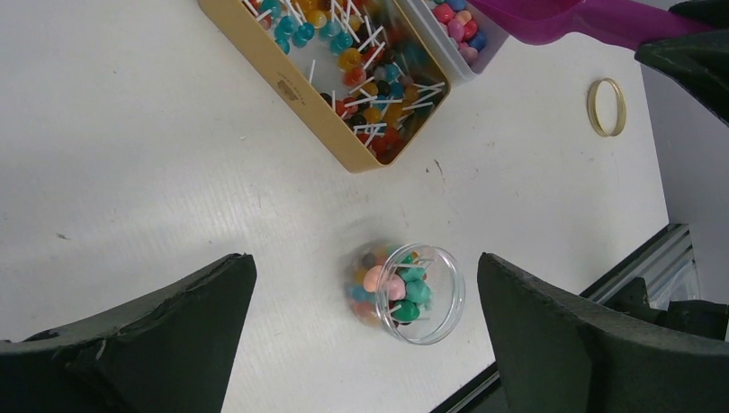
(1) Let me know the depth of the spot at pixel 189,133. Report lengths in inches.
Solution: about 11.5 inches
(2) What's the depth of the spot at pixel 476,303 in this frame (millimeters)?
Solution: about 433 millimeters
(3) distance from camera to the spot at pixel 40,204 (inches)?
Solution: about 9.7 inches
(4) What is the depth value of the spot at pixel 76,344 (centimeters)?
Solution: about 6.4 centimeters
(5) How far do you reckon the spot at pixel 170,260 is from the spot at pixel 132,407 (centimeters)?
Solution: about 22.8 centimeters
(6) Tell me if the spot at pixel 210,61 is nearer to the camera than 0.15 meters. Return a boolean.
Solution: false
